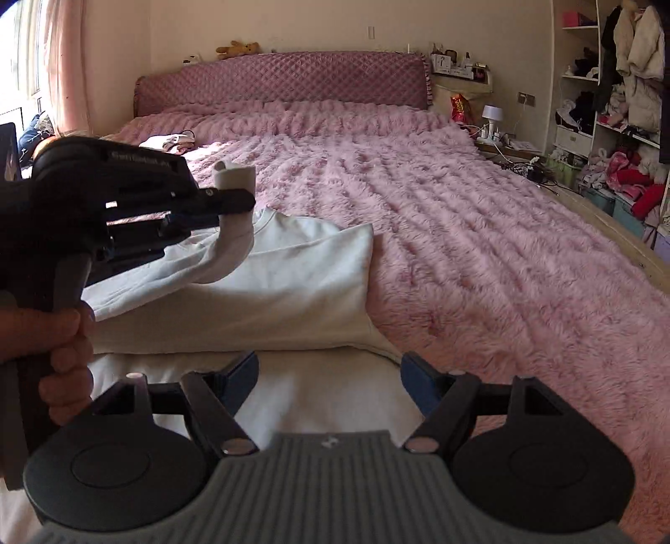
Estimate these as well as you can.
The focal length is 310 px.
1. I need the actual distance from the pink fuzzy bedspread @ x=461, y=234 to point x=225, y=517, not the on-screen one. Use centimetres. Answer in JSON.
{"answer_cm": 48.6}
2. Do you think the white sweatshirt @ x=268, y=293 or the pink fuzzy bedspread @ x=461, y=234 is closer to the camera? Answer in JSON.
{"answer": "white sweatshirt"}
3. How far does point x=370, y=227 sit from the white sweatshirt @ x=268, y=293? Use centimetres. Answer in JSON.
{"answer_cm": 18.7}
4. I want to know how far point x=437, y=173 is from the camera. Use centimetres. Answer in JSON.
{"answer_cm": 79.0}
